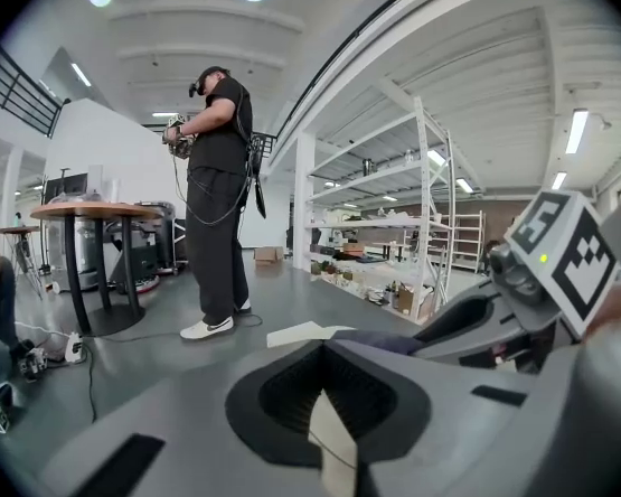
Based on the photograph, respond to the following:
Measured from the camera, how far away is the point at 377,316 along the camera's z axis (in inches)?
46.68

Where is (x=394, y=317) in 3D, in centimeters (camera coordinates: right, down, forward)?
(64.1, 52.6, 114.7)

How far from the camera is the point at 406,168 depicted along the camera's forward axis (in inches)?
44.35

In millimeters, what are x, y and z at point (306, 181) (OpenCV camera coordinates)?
(-78, -1089, 2668)

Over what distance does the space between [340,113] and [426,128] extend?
177.9 centimetres

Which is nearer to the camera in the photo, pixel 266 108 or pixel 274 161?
pixel 274 161

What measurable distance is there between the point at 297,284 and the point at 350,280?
3.401 ft

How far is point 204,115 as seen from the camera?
678 millimetres

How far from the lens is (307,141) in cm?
265.1

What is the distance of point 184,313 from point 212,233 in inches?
29.64

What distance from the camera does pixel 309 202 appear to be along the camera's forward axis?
2.642 metres

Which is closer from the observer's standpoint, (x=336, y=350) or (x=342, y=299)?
(x=336, y=350)

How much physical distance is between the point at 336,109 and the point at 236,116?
6.170 feet

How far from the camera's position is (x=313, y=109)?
2.220 metres

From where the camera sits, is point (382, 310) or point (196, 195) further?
point (382, 310)

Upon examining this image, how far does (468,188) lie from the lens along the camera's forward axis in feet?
11.344

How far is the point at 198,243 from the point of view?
0.781 metres

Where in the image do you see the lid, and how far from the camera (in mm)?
(294, 334), 297 mm
